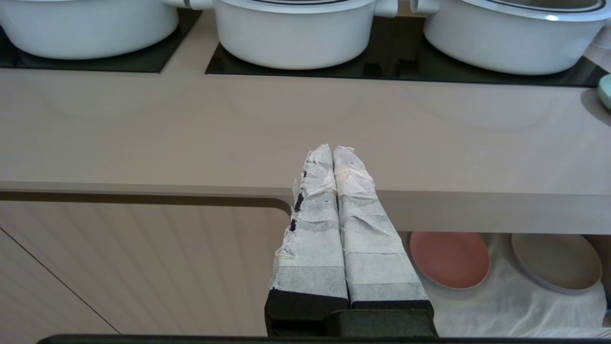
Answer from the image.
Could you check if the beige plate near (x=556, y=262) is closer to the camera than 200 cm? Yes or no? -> yes
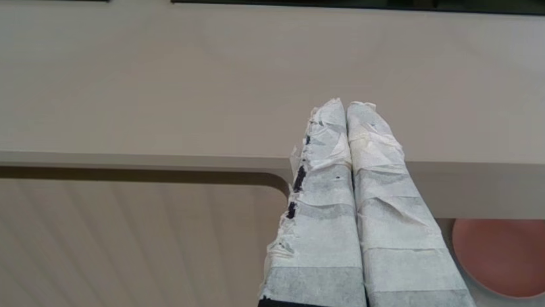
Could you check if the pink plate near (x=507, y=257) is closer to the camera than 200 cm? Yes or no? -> yes
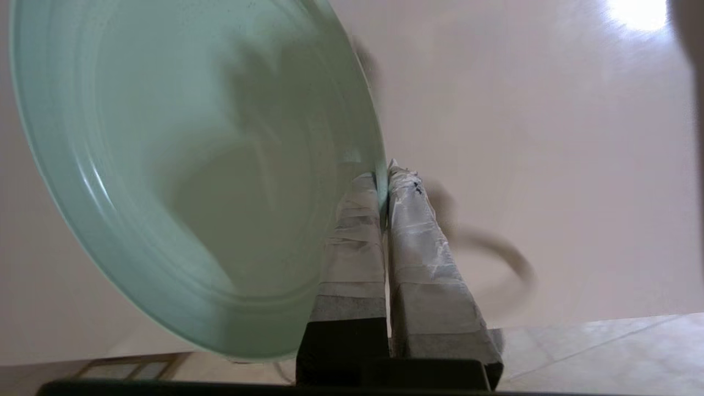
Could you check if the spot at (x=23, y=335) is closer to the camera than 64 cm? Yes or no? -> yes
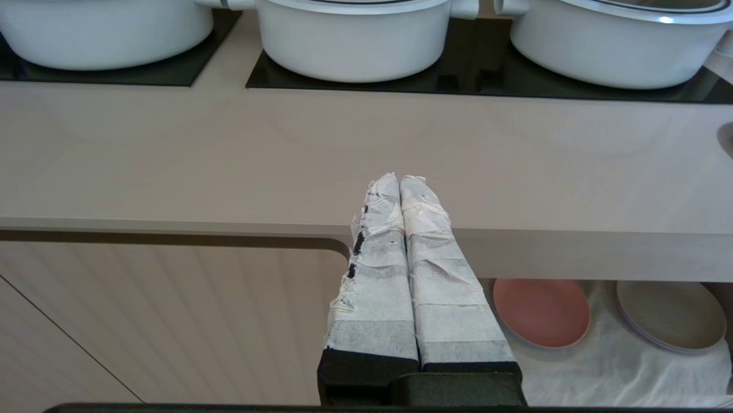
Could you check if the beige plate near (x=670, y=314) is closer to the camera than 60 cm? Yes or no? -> no
